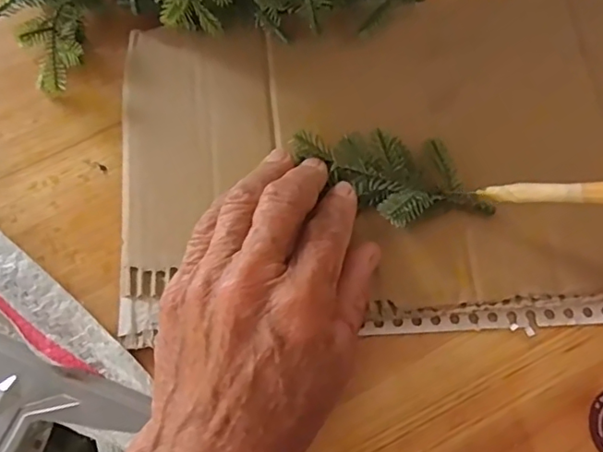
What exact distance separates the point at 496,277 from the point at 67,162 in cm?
21.5

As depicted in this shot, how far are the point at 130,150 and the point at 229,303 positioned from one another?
119 mm

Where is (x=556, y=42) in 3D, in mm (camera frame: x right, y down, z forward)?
(134, -96, 293)

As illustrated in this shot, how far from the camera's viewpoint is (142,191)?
0.861 ft

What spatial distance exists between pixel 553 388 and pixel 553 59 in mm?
166

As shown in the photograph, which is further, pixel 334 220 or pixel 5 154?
pixel 5 154

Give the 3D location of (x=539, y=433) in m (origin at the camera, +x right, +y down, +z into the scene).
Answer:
(0.099, 0.086, 0.232)

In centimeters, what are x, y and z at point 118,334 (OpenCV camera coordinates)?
(-8.1, 4.8, 24.3)

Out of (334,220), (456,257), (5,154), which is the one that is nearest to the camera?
(334,220)

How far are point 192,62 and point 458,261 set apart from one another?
0.167 meters

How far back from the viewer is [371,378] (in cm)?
23.8

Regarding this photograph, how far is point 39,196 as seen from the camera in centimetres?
27.0

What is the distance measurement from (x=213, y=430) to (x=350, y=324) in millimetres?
68

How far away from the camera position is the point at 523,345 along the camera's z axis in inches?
9.63

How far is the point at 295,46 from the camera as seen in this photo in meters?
0.287

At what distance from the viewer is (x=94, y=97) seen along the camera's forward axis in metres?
0.290

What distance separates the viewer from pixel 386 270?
0.251m

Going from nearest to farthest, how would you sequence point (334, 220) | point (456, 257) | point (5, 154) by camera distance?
1. point (334, 220)
2. point (456, 257)
3. point (5, 154)

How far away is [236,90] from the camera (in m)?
0.282

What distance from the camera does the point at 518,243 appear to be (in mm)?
256

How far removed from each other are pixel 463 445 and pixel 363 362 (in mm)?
52

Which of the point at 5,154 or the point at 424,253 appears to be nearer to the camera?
the point at 424,253
